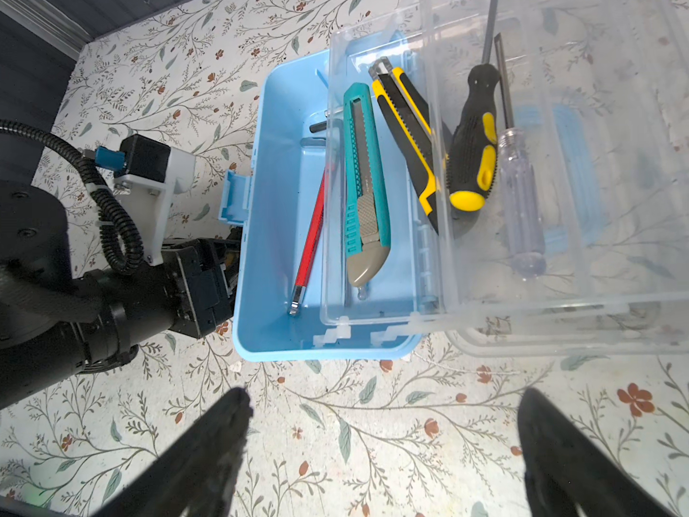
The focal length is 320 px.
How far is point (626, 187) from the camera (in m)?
0.257
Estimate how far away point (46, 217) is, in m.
0.165
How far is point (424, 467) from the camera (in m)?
0.247
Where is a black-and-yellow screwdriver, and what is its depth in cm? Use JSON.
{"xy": [469, 166], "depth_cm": 16.7}
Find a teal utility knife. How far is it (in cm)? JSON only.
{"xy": [367, 234], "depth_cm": 22.2}
